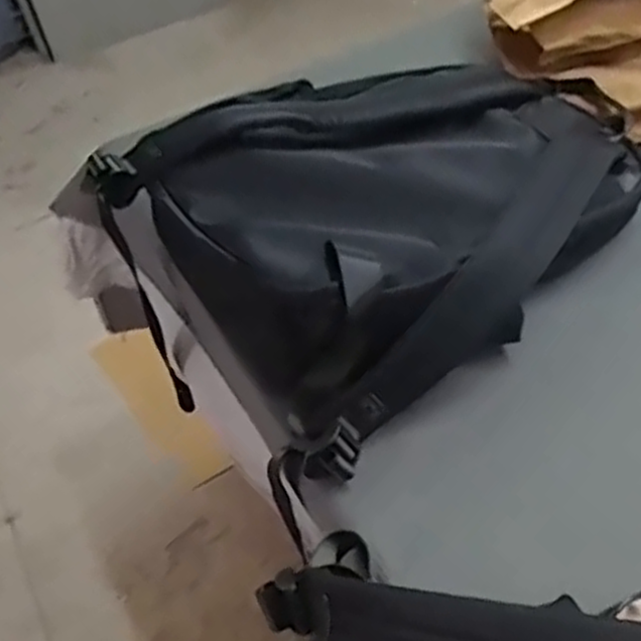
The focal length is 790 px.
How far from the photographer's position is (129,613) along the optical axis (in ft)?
4.552

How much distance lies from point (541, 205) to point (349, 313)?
15.9 centimetres

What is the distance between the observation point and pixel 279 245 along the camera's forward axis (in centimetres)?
50.6

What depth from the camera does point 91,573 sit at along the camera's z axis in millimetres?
1486

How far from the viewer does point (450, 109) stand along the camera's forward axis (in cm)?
69.3

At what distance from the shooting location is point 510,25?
0.761 m

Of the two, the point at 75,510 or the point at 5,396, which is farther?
the point at 5,396

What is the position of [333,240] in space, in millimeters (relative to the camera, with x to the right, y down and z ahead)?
(8, -50, 504)

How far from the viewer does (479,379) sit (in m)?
0.563

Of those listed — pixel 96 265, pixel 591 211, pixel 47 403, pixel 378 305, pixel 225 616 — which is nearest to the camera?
pixel 378 305

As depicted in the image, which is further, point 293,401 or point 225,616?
point 225,616

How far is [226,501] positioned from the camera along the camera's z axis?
1.449 meters

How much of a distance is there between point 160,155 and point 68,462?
1177 mm

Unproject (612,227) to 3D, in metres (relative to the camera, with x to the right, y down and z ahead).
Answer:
(0.222, -0.071, 0.598)

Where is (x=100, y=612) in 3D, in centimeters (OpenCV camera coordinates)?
(-39.6, 52.5, 142.0)

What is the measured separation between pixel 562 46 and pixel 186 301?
436 millimetres

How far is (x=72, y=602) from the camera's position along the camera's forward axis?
4.773 feet

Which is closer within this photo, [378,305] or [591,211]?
[378,305]

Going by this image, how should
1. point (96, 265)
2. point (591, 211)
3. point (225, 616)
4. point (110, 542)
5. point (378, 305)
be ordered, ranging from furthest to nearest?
1. point (110, 542)
2. point (225, 616)
3. point (96, 265)
4. point (591, 211)
5. point (378, 305)

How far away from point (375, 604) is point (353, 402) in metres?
0.146

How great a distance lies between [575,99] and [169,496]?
1.085 metres

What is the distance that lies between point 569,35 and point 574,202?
0.306 meters

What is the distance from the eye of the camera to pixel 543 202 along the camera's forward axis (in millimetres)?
535
